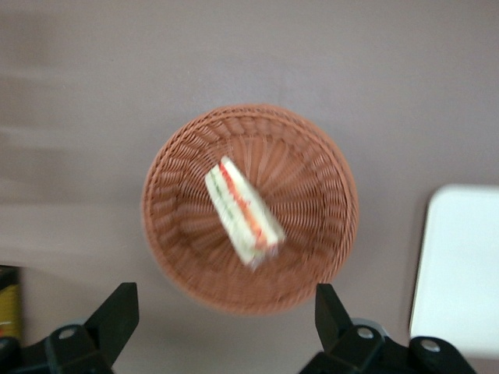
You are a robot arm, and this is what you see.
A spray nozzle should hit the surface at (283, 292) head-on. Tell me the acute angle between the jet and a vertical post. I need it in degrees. Roughly 46°.
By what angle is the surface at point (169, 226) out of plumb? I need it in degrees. Roughly 32°.
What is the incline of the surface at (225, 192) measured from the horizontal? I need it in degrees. Roughly 41°.
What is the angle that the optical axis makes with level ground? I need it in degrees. Roughly 81°.
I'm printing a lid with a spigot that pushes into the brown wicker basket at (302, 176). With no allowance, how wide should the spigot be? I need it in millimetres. Roughly 273 mm.
